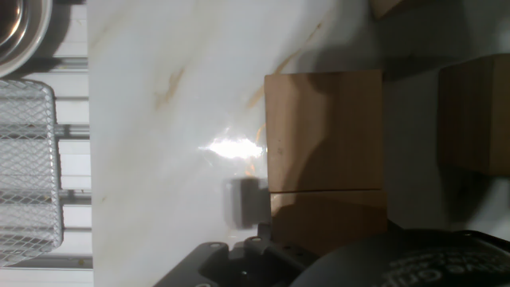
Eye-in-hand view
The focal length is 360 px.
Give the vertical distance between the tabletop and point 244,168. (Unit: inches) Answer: 0.0 inches.
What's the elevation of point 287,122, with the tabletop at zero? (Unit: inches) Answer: 2.3 inches.
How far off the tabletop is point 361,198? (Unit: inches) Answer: 2.3 inches.
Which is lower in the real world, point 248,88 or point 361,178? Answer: Point 248,88.
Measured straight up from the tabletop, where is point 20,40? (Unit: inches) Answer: 0.7 inches.
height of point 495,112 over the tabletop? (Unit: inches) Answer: 2.3 inches.
